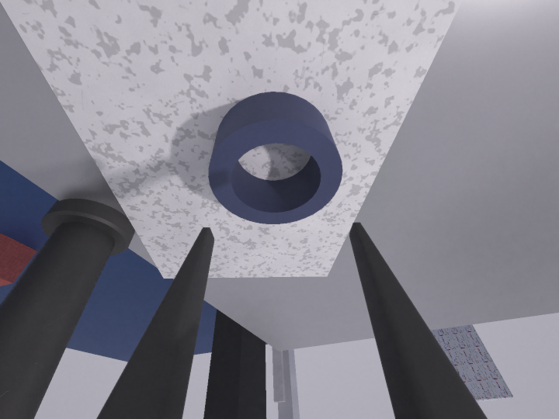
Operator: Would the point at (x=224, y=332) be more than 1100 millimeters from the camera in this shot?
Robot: Yes.
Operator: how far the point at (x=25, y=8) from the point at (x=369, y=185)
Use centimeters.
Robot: About 30.9 centimeters.
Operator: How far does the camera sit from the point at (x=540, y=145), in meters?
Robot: About 0.249 meters.
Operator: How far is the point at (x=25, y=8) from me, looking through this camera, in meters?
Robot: About 0.147 meters.
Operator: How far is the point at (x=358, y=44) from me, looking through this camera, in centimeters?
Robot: About 17.1 centimeters.
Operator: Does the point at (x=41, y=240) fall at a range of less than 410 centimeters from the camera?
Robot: Yes.
